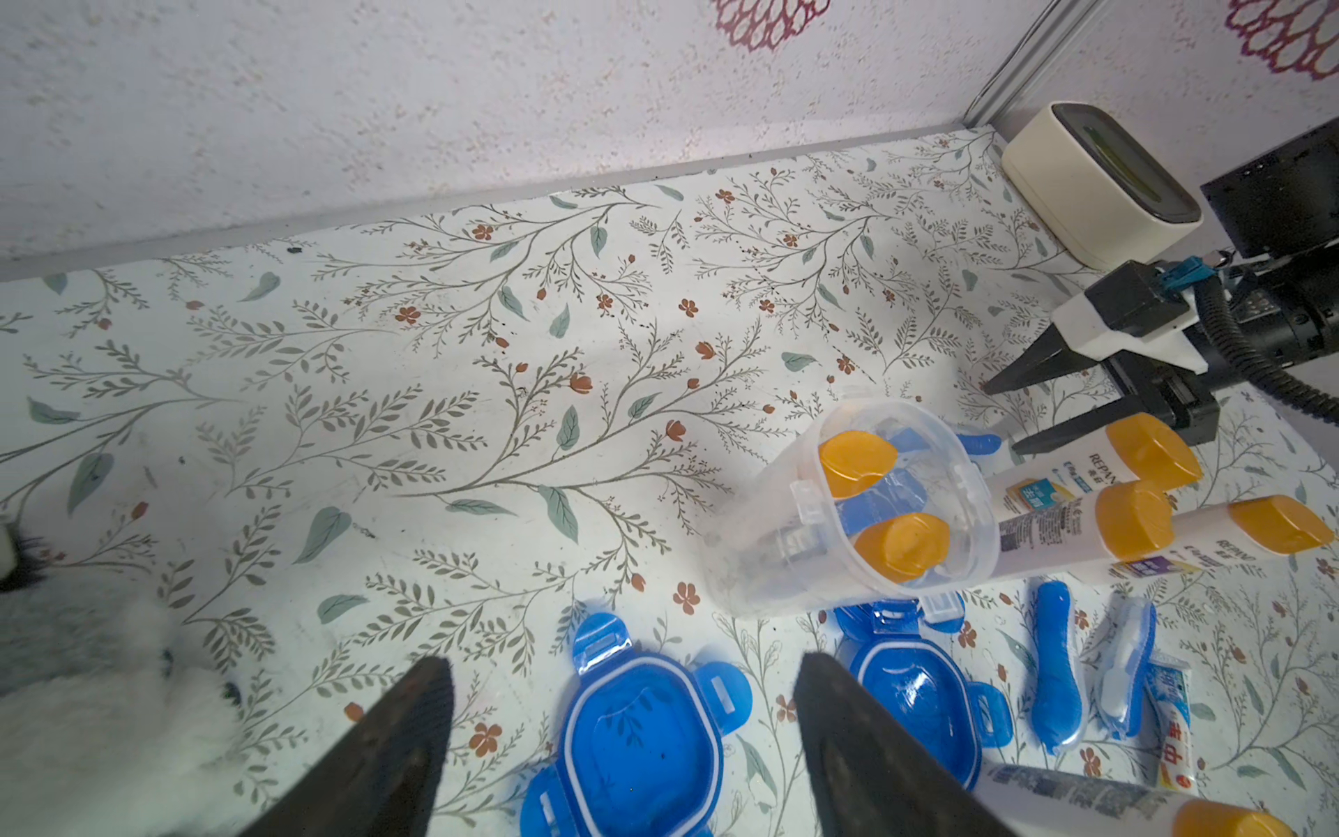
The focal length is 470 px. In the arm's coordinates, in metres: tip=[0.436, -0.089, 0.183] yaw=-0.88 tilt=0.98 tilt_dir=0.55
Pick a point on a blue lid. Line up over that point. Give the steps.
Blue lid: at (630, 780)
Spot straight below the gripper: (569, 684)
Offset right in the image ≈ 0.033 m
Offset up in the image ≈ -0.040 m
Image right, in the arm's axes = (cos(yaw), sin(yaw)) = (cos(-0.88), sin(-0.88)) = (0.637, -0.771)
Image up, in the arm's axes = (-sin(yaw), cos(yaw)) = (0.771, 0.637)
Move = offset right × image right + offset up × image up = 0.033 × (0.637, -0.771) + (-0.040) × (0.771, 0.637) = (-0.010, -0.051) m
New position = tip + move = (0.436, -0.089) + (-0.010, -0.051) = (0.426, -0.140) m
Length of the move = √((-0.010)² + (-0.051)²) = 0.052 m
Lined up before moving (within 0.02 m)? 0.052 ≥ 0.02, so no
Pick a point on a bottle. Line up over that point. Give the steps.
Bottle: at (1137, 448)
Spot straight below the gripper: (569, 684)
Offset right in the image ≈ 0.316 m
Offset up in the image ≈ 0.110 m
Image right, in the arm's axes = (cos(yaw), sin(yaw)) = (cos(-0.88), sin(-0.88)) = (0.637, -0.771)
Image up, in the arm's axes = (-sin(yaw), cos(yaw)) = (0.771, 0.637)
Move = offset right × image right + offset up × image up = 0.316 × (0.637, -0.771) + 0.110 × (0.771, 0.637) = (0.286, -0.174) m
New position = tip + move = (0.436, -0.089) + (0.286, -0.174) = (0.722, -0.263) m
Length of the move = √(0.286² + (-0.174)²) = 0.335 m
Lined up before moving (within 0.02 m)? 0.335 ≥ 0.02, so no
